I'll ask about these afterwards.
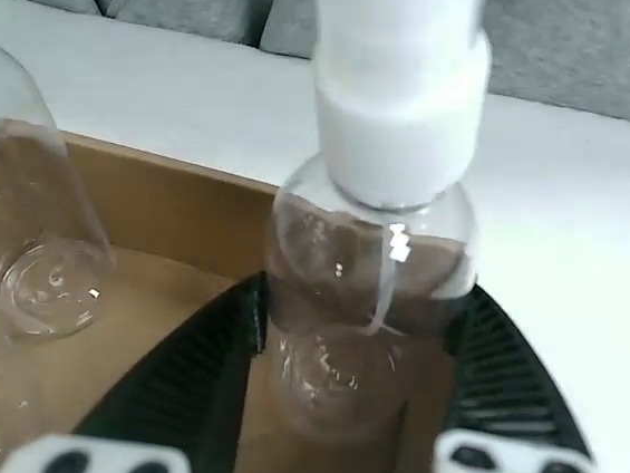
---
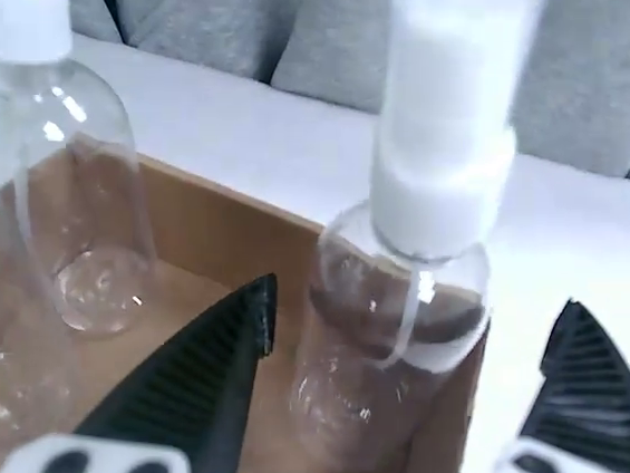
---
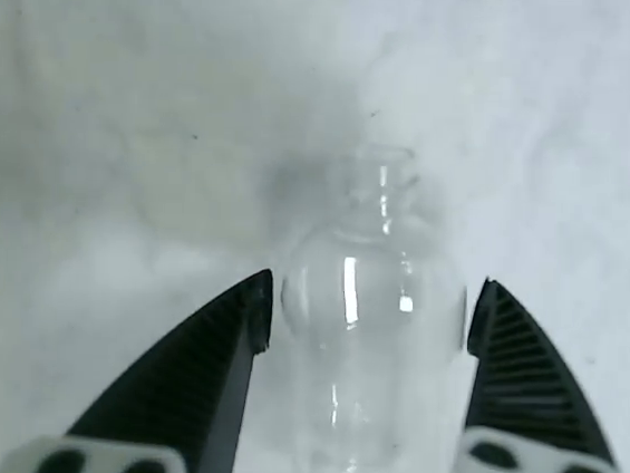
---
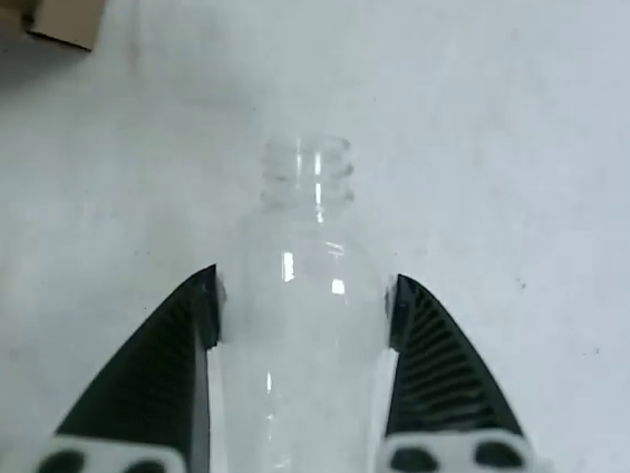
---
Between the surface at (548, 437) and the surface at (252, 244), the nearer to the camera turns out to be the surface at (252, 244).
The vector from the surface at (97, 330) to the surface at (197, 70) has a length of 4.1 inches.
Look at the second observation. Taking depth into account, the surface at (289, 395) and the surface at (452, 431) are 2.6 inches apart.
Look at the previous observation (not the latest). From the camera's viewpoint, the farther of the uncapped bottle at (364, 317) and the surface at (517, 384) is the uncapped bottle at (364, 317).
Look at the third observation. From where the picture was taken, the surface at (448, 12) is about 4.5 inches away.
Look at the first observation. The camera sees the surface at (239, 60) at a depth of 10.8 inches.
